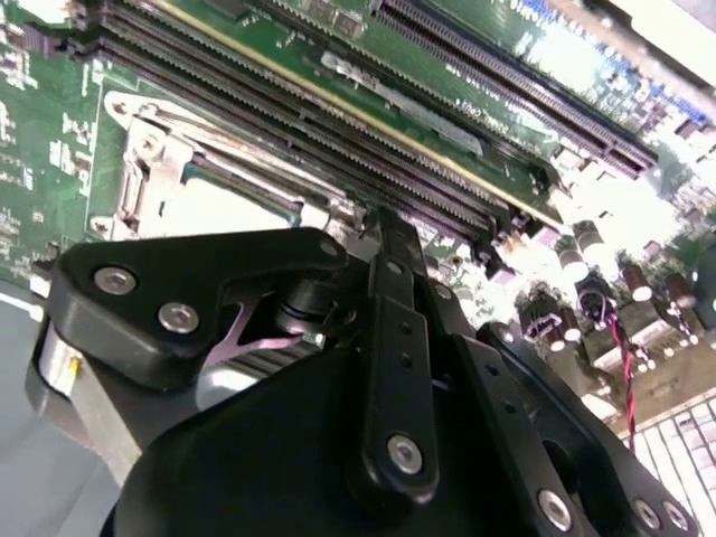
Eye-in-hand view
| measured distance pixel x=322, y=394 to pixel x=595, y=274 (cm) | 12.9 |
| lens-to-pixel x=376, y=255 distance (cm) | 12.6 |
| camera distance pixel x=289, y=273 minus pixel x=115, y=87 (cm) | -3.7 |
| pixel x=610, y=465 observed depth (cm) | 8.8 |
